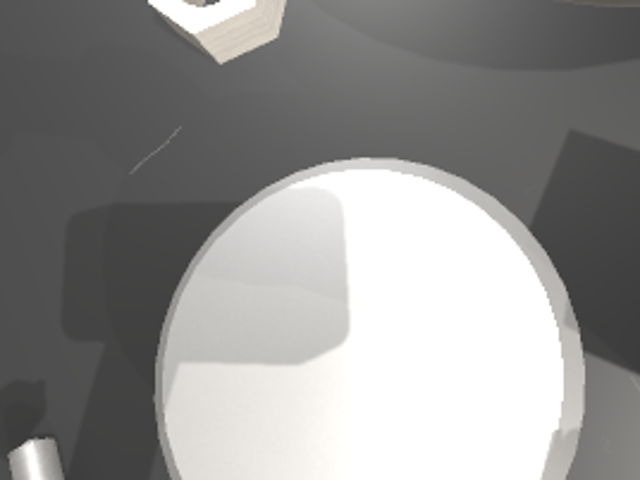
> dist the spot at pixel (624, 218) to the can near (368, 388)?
~7.4 centimetres
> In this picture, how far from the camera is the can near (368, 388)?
~12.2 centimetres
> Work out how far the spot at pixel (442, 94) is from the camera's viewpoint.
~16.7 centimetres
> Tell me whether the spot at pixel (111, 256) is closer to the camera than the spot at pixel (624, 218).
no
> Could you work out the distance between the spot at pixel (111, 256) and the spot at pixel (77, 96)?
~5.3 centimetres
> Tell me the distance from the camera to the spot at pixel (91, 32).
~20.7 centimetres
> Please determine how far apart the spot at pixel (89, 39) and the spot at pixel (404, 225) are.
~13.3 centimetres
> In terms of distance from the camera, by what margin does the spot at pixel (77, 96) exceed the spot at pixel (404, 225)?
~7.6 centimetres
